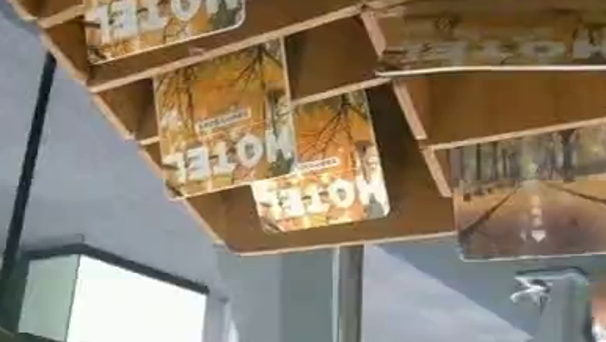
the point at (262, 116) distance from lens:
0.21 meters
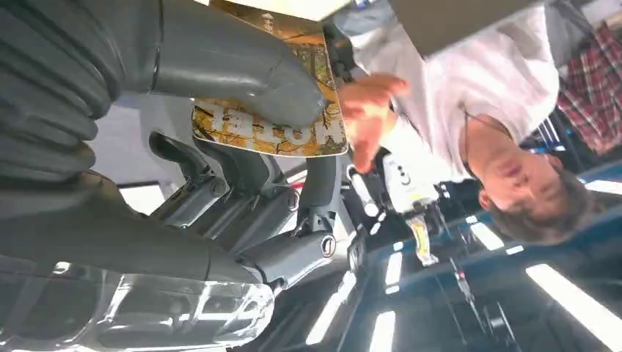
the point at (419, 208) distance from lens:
2.08 meters
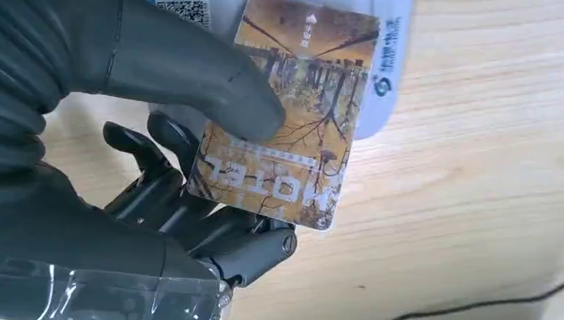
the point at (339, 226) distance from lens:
0.24 meters
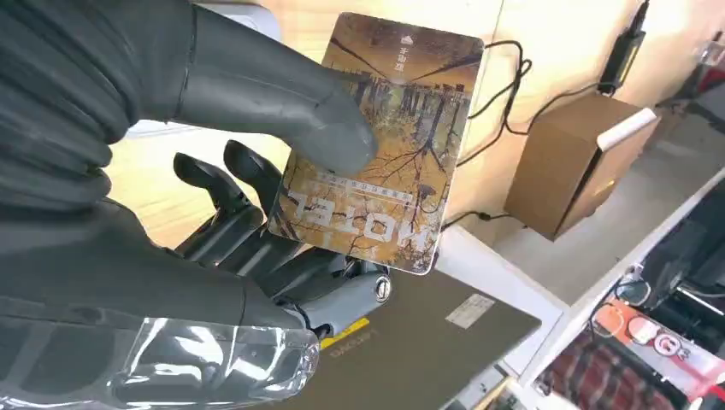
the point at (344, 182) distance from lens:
0.12 meters
